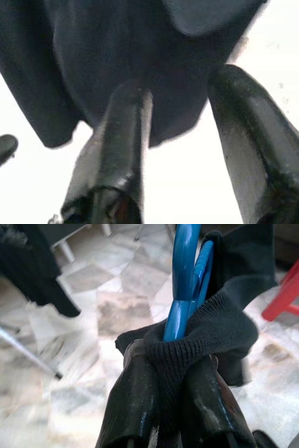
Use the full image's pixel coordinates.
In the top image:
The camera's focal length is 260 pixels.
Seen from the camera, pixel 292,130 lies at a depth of 6 centimetres.
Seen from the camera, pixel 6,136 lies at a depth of 70 centimetres.
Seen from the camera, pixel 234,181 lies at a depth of 7 centimetres.
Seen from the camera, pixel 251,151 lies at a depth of 6 centimetres.
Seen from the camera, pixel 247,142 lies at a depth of 7 centimetres.
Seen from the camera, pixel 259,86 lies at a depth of 8 centimetres.
